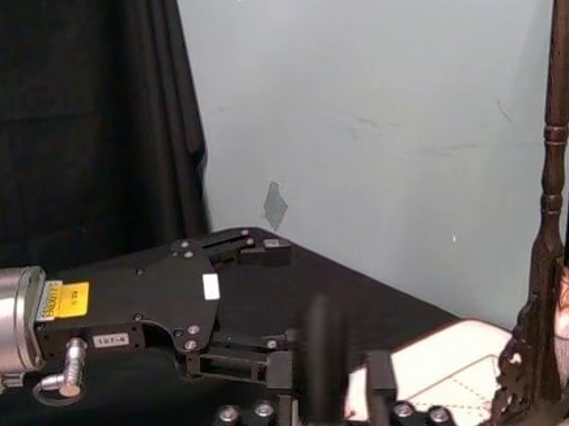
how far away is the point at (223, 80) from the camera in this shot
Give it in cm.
82.3 cm
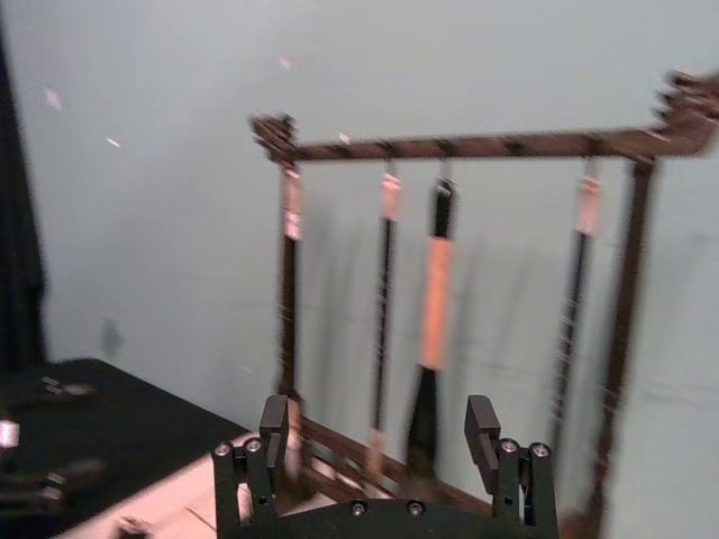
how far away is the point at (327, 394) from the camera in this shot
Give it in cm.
53.7 cm
